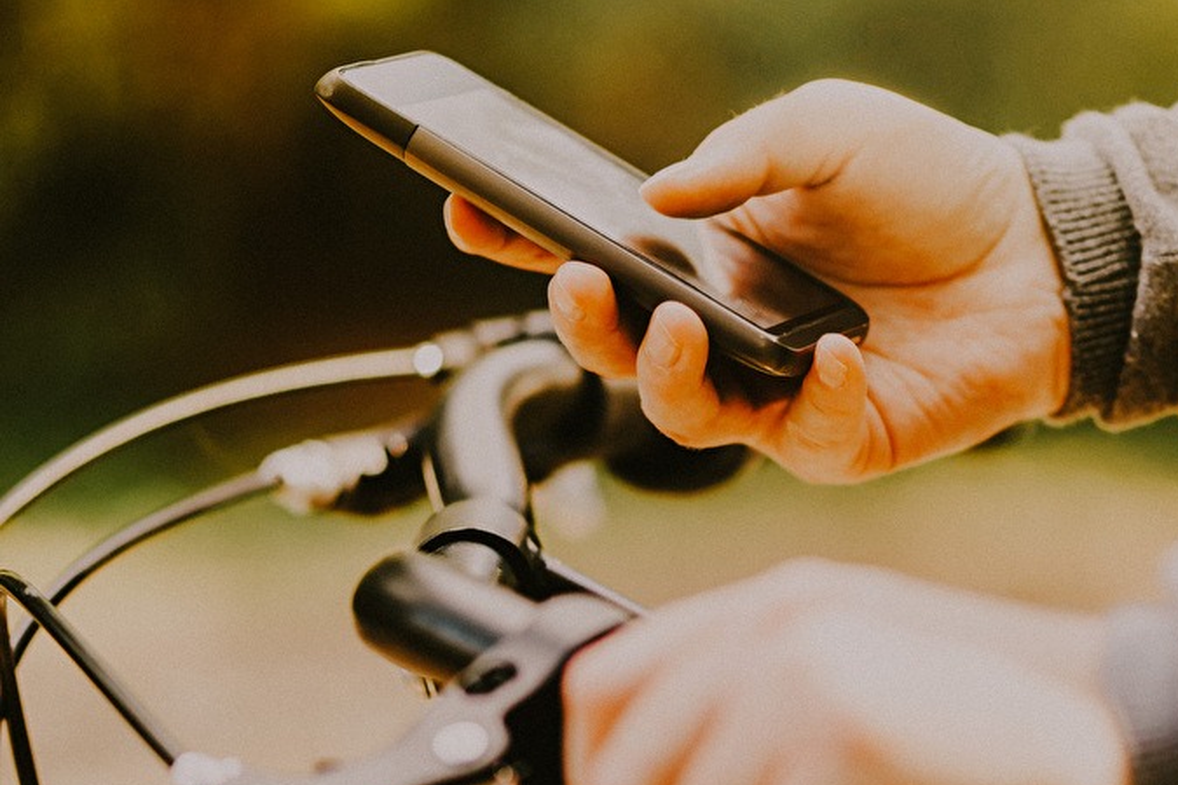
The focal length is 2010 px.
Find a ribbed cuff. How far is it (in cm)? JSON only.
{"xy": [1086, 262], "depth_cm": 49.8}
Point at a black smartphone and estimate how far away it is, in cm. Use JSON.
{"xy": [589, 208], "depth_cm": 40.5}
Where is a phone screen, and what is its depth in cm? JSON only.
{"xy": [618, 203], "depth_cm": 41.6}
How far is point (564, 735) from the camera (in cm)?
27.3
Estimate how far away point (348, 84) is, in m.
0.406
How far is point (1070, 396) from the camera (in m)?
0.518
